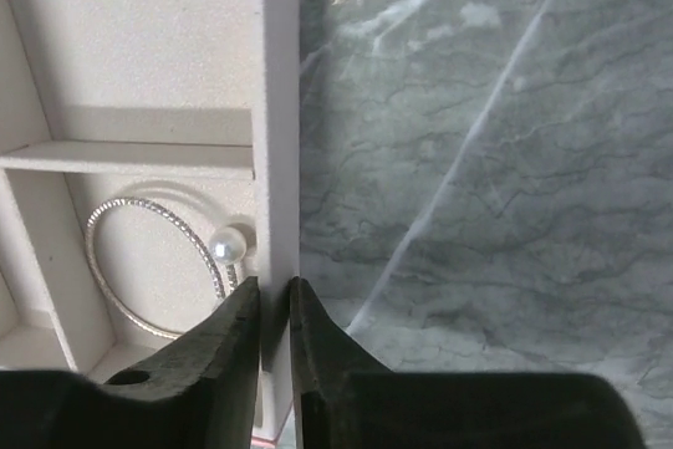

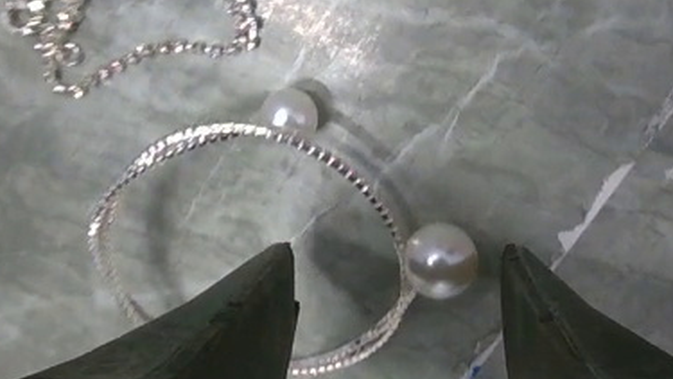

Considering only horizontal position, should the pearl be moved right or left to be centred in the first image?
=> Right.
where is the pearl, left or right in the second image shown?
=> Right.
